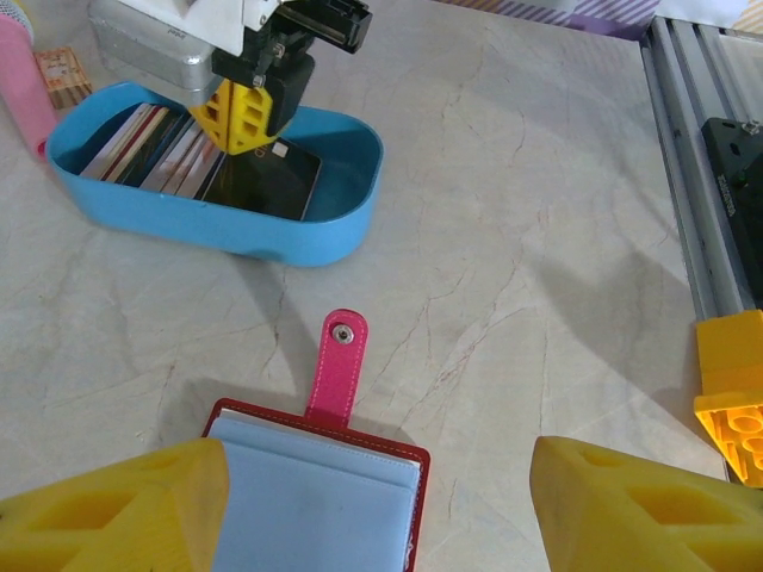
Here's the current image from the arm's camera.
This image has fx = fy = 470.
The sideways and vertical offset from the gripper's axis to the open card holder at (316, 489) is 25 millimeters left and 91 millimeters down.
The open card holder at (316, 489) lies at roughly 198 millimeters from the camera.
